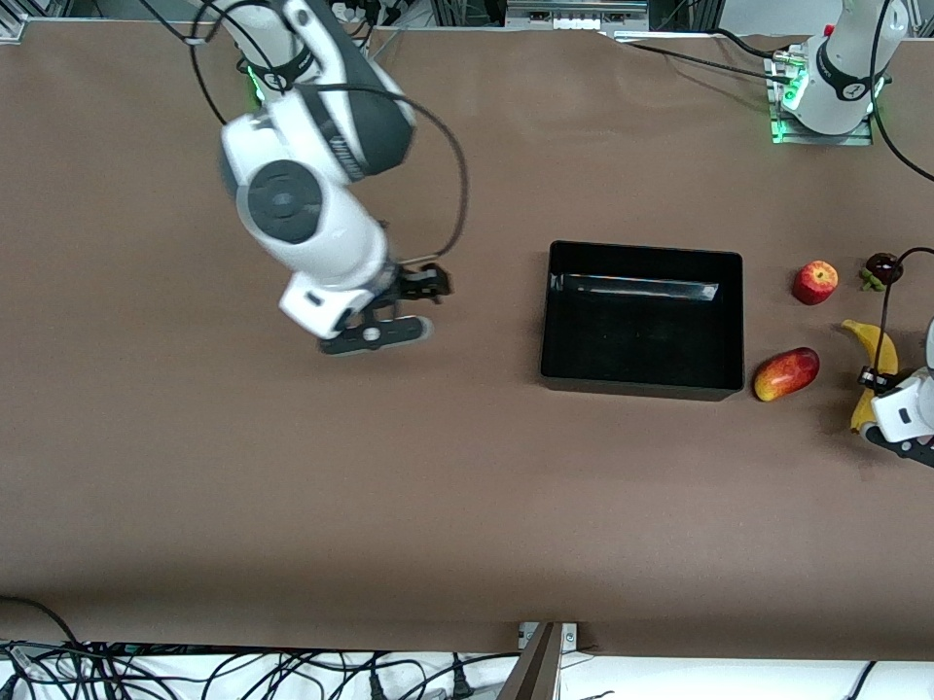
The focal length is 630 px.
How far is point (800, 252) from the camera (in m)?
1.17
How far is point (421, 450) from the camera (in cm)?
105.4
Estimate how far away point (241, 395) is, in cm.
108.4
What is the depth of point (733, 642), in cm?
96.4
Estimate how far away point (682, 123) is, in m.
1.26
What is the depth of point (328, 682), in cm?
94.6
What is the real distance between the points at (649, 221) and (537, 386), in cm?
38.2
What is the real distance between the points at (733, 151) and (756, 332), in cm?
37.9
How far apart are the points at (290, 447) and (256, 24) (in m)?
0.70
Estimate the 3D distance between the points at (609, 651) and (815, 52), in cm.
111.1
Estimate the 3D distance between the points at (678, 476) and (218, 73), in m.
1.20
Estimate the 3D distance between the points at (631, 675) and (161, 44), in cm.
151.1
